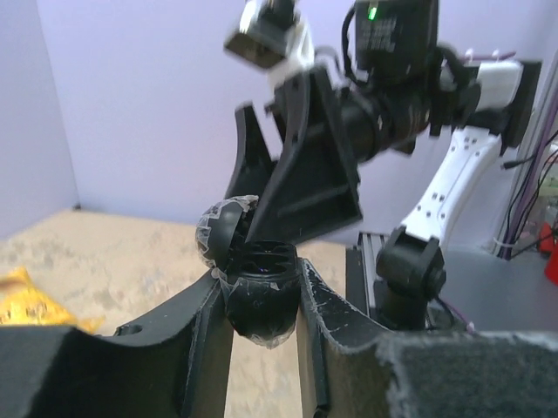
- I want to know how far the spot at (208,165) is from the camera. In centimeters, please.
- Around 79.1 centimeters.
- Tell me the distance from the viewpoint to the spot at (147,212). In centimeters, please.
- The depth is 87.3 centimeters.
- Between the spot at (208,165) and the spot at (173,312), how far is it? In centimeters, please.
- It comes to 73.3 centimeters.
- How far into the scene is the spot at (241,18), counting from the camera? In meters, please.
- 0.228 meters, roughly.
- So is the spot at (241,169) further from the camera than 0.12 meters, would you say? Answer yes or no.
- yes
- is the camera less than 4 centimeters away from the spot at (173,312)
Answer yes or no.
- no
